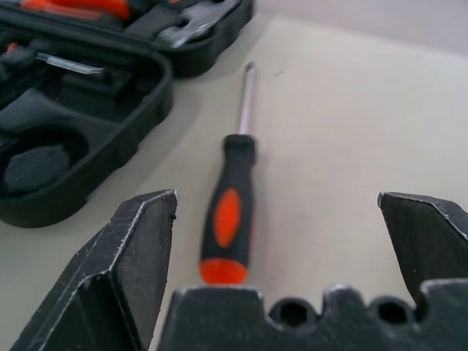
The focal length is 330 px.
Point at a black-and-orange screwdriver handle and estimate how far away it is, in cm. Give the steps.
Position in the image: (226, 242)
Opposite edges: (209, 207), (253, 211)
Apparent span = √((253 - 209)² + (211 - 207)²) = 44 px
Real span ≈ 2.2 cm
Depth = focal length × real span / apparent span = 330 × 2.2 / 44 = 16.5 cm
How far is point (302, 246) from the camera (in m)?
0.165
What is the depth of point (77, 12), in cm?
27.8
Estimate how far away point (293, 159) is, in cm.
20.2
